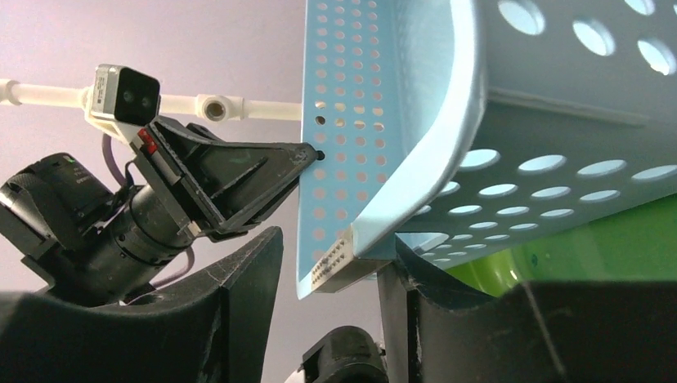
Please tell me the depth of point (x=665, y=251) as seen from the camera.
Roughly 0.167 meters from the viewpoint.
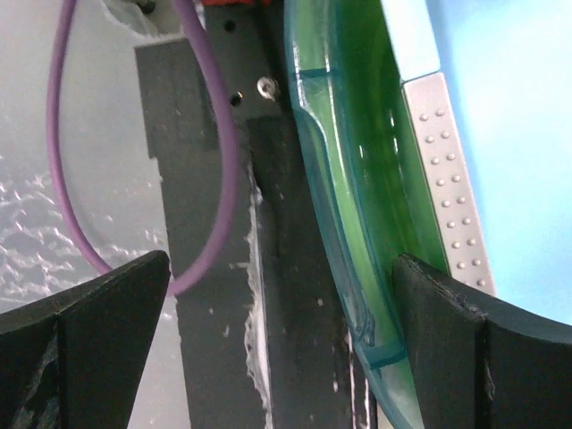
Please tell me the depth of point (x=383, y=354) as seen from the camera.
Roughly 0.134 meters from the viewpoint.
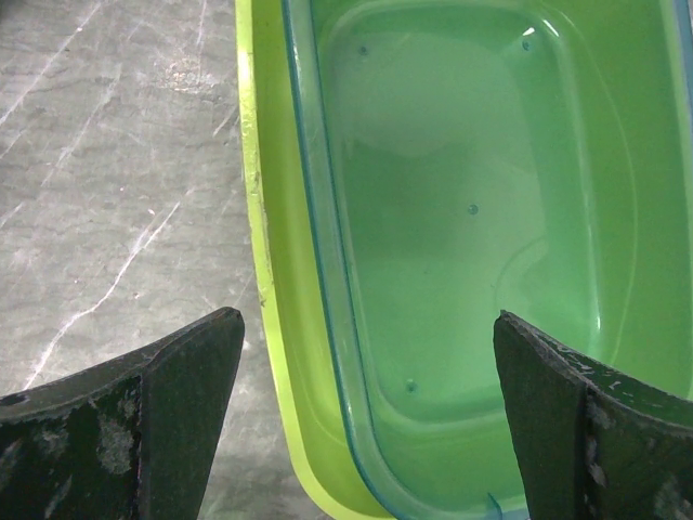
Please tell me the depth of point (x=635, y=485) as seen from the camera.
Roughly 0.061 meters from the viewpoint.
